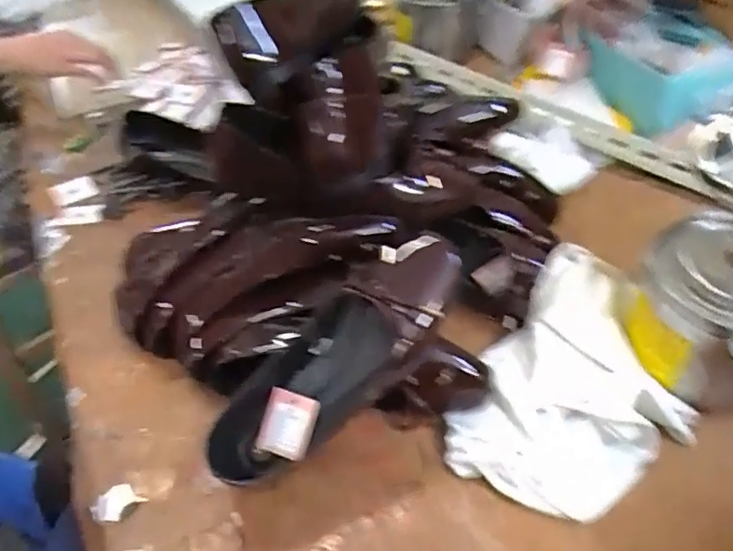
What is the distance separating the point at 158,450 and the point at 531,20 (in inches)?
31.76

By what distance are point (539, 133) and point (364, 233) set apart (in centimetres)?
36.1

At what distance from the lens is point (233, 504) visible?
1.515 feet

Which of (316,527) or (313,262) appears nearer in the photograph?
(316,527)

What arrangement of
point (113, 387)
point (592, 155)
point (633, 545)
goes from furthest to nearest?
1. point (592, 155)
2. point (113, 387)
3. point (633, 545)

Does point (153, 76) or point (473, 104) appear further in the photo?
point (153, 76)

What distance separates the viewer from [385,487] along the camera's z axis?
462mm

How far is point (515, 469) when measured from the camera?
448 mm

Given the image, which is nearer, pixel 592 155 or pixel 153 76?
pixel 592 155

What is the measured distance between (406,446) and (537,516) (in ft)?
0.375

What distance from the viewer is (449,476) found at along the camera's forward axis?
464mm

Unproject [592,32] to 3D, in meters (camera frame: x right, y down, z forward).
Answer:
(0.335, -0.361, 0.850)

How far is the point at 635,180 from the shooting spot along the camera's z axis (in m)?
0.725

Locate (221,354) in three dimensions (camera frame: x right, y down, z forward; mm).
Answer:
(-124, 67, 491)

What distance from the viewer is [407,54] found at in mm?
867

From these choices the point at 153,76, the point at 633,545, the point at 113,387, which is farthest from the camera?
the point at 153,76

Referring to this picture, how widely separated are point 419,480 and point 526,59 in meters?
0.810

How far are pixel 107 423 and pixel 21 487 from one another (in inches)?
28.56

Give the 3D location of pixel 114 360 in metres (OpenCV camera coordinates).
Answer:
(-0.250, 0.085, 0.570)

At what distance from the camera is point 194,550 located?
440 mm

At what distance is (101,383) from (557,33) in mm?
832

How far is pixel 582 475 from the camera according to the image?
0.457m

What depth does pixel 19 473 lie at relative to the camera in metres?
1.084
